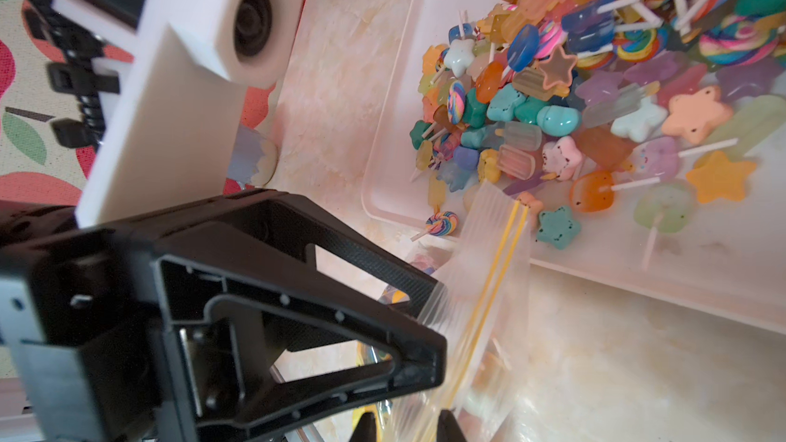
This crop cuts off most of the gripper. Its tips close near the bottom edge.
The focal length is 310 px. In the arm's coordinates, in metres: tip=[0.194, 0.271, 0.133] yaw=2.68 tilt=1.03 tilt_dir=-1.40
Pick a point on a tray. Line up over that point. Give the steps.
Tray: pixel (754, 265)
Spot straight below the gripper: (555, 398)
Error right in the picture ≈ 0.089 m
Error up in the picture ≈ 0.055 m
Picture right, in the arm's axes = (cos(yaw), sin(yaw)) = (cos(2.68), sin(2.68)) = (-0.895, 0.445)
Picture up, in the arm's axes = (-sin(yaw), cos(yaw)) = (-0.445, -0.895)
Move = error right × picture right + error up × picture up = 0.089 × (-0.895, 0.445) + 0.055 × (-0.445, -0.895) = (-0.104, -0.010) m
Target = tip + move = (0.194, 0.271) + (-0.104, -0.010) = (0.090, 0.261) m
Length of the move = √((-0.104)² + (-0.010)²) = 0.104 m
Lined up to begin with (within 0.02 m)? 0.104 ≥ 0.02, so no
